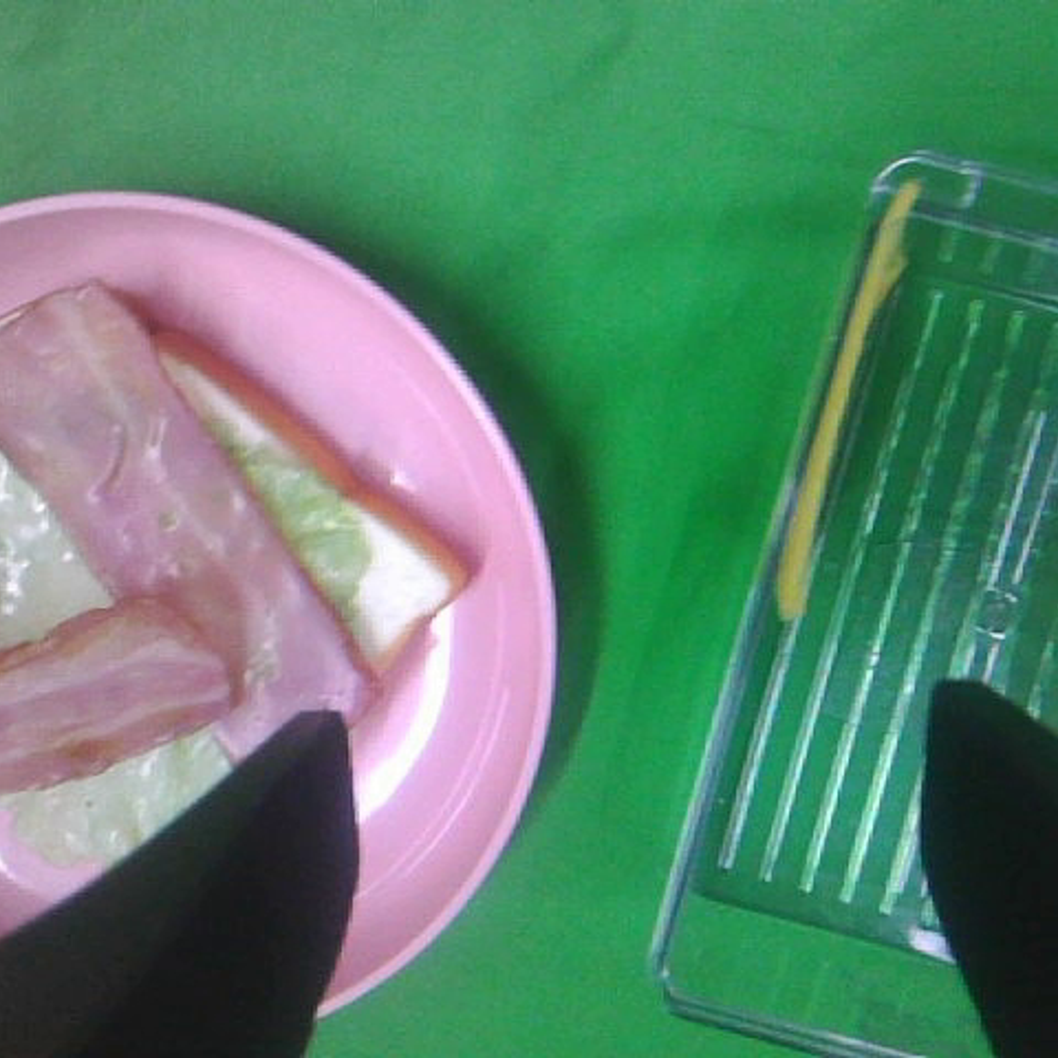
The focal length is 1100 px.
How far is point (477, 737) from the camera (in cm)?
29.3
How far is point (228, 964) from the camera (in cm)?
8.5
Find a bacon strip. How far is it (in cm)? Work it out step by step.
Location: (124, 677)
Edges: (35, 642), (92, 773)
Apparent size = √((92 − 35)² + (773 − 642)²) = 143 px
Real size ≈ 3.6 cm
Depth = focal length × real size ÷ apparent size = 1100 × 3.6 ÷ 143 = 27.7 cm
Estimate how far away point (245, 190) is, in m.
0.297
